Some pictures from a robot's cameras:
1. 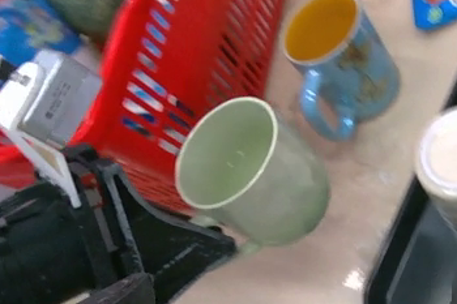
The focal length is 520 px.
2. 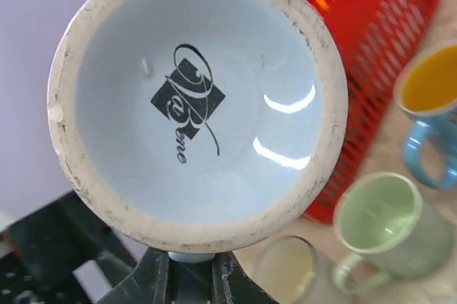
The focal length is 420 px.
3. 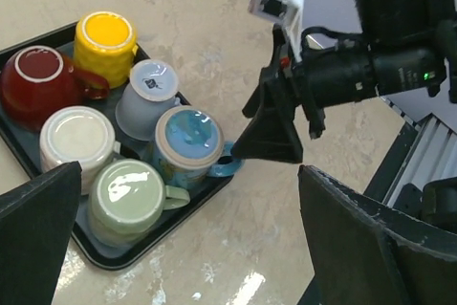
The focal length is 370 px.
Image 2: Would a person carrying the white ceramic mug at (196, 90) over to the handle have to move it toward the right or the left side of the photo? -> Right.
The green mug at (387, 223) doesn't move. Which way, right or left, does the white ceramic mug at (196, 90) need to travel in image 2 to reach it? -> Right.
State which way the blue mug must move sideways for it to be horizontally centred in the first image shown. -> Left.
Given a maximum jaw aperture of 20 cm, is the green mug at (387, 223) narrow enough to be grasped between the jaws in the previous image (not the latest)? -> Yes.
